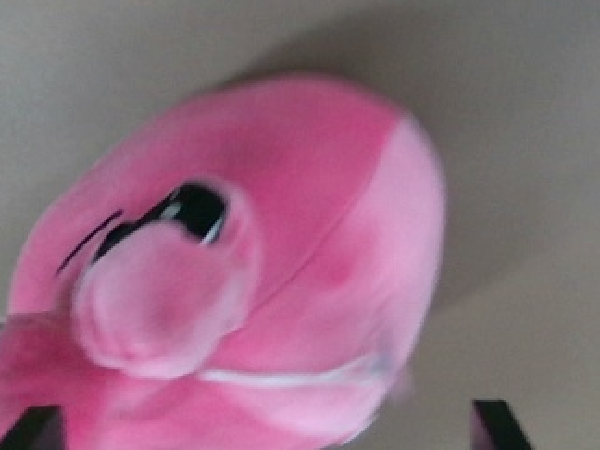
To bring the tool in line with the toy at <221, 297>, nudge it left.
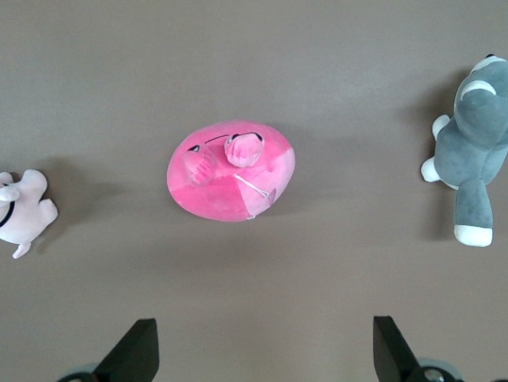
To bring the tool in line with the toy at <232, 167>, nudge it left.
